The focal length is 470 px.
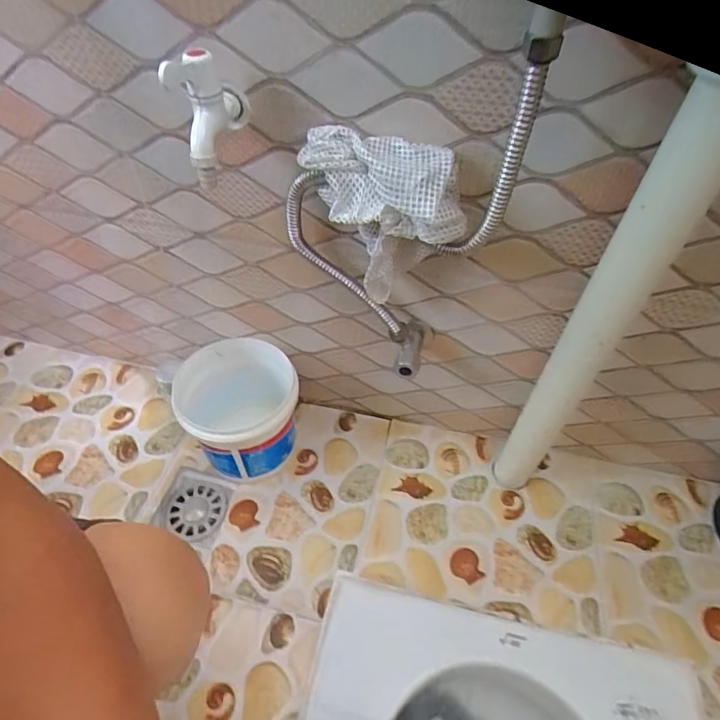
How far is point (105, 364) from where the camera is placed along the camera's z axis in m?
0.81

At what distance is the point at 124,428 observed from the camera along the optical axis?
0.72 metres

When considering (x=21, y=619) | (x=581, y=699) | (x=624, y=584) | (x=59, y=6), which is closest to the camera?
(x=21, y=619)

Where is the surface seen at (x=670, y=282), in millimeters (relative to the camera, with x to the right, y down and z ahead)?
(311, -78, 469)

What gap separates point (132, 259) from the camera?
2.019ft

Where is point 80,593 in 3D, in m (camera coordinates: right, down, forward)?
(-0.137, 0.114, 0.229)

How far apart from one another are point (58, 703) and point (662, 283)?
1.827 feet

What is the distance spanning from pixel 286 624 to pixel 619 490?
1.600ft

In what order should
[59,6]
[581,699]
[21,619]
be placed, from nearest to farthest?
1. [21,619]
2. [59,6]
3. [581,699]

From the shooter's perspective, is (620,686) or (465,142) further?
(620,686)

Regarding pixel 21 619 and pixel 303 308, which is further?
pixel 303 308

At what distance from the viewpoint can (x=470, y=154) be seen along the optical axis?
0.42m

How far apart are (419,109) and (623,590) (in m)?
0.60

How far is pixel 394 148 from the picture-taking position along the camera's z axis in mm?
415

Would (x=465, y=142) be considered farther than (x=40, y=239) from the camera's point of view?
No

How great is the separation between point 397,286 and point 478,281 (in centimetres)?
9.0

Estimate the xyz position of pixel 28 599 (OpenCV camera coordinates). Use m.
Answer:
(-0.154, 0.111, 0.217)

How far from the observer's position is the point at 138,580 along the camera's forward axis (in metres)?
0.29

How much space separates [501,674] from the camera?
0.53m

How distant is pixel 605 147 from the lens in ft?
1.37

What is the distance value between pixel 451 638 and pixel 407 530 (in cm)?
13.2

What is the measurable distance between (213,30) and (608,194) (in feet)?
1.22

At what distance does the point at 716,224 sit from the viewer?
16.44 inches
